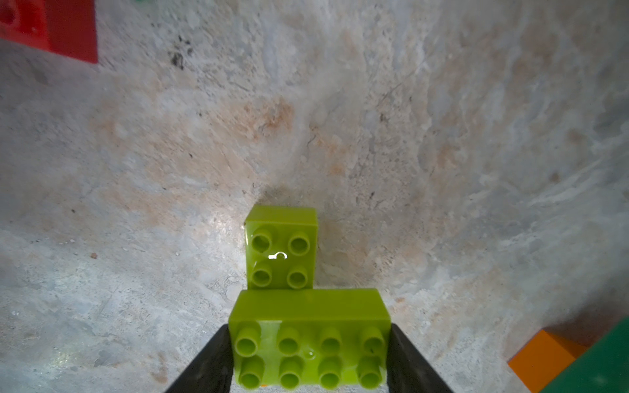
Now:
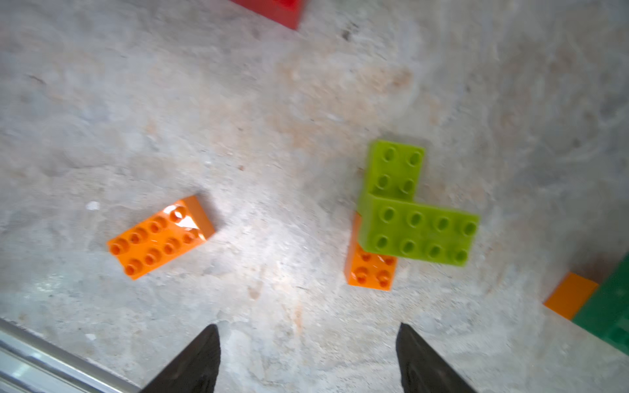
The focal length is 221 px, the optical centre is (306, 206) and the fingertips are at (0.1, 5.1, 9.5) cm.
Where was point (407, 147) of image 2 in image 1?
[290, 226]
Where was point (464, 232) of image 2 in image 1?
[367, 350]
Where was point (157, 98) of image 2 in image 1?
out of view
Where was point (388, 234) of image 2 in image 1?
[255, 370]
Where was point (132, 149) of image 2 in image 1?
out of view
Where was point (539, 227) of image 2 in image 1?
[501, 285]
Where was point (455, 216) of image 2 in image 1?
[349, 330]
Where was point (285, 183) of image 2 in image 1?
[155, 268]
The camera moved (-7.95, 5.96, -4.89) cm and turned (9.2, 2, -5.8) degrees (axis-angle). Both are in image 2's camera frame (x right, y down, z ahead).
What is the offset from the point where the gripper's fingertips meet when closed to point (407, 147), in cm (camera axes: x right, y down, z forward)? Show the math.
Match in image 1: (290, 226)
Lens distortion: small
With the camera's turn undone = (290, 226) rotated by (-9.2, -2, 5.8) degrees = (278, 260)
Parallax in x = 278 - 407 = -129 px
Pixels from centre = 278 - 306 = -28 px
Depth = (focal length × move right - pixels from centre × move ahead) / parallax = (221 × (-7.95) - (-28) × (-4.89)) / (-129) = (-1756.95 - 136.92) / (-129) = -1893.87 / (-129) = 14.7 cm
Right of the camera ≈ 6.8 cm
Down from the camera ≈ -3.7 cm
Offset = (right, down, depth) - fingertips = (6.8, -3.7, 14.7) - (0.1, 5.1, 9.5) = (6.7, -8.8, 5.2) cm
Between the fingers? no
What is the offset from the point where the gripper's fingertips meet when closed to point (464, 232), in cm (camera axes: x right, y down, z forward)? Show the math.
Match in image 1: (367, 350)
Lens distortion: small
With the camera's turn undone = (367, 350) rotated by (-9.2, -2, 5.8) degrees = (348, 411)
Parallax in y = 411 - 232 = 179 px
Pixels from centre = 411 - 206 = 205 px
Depth = (focal length × move down - pixels from centre × move ahead) / parallax = (221 × 5.96 - 205 × (-4.89)) / 179 = (1317.16 - (-1002.45)) / 179 = 2319.61 / 179 = 13.0 cm
Right of the camera ≈ 9.4 cm
Down from the camera ≈ 1.4 cm
Offset = (right, down, depth) - fingertips = (9.4, 1.4, 13.0) - (0.1, 5.1, 9.5) = (9.3, -3.7, 3.5) cm
Between the fingers? no
